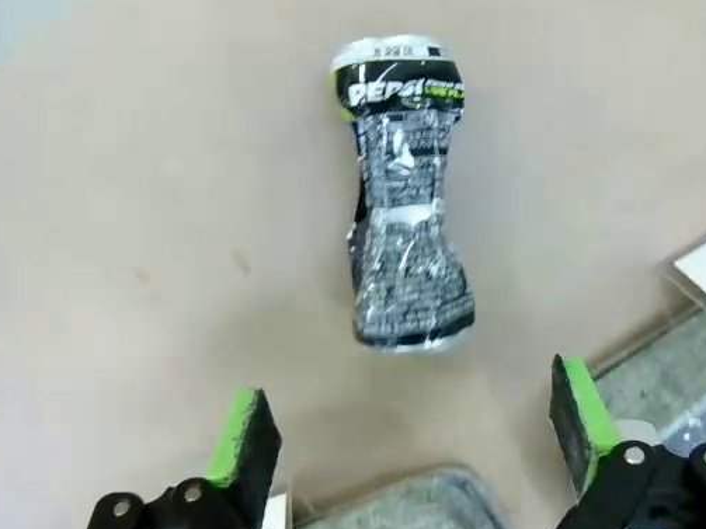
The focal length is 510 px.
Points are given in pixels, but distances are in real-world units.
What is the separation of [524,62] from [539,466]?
0.224 meters

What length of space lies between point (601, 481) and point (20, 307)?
30.9 centimetres

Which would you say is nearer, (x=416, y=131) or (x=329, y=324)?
(x=416, y=131)

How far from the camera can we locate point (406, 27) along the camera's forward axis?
236 mm

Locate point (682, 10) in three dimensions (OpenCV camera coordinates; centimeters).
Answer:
(19.0, -14.8, 22.5)

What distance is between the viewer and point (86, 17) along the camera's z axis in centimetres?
23.9

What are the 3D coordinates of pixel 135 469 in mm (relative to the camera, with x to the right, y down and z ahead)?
(-135, 125, 276)

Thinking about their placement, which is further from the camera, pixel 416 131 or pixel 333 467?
pixel 333 467

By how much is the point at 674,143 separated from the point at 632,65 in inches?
1.96

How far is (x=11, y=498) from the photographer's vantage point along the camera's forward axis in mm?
289

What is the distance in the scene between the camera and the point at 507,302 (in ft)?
0.830

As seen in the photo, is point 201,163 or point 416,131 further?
point 201,163

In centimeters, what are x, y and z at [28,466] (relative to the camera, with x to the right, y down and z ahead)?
(-22.5, 13.9, 28.2)

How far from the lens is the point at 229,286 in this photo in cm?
25.7

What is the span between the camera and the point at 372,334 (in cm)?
20.5

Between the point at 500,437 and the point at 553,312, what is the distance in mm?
76

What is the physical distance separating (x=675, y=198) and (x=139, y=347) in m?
0.309

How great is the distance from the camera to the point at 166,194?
25.1 centimetres

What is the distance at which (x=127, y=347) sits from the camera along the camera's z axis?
265mm

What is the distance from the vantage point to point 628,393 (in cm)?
21.5

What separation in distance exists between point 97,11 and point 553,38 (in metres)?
0.251
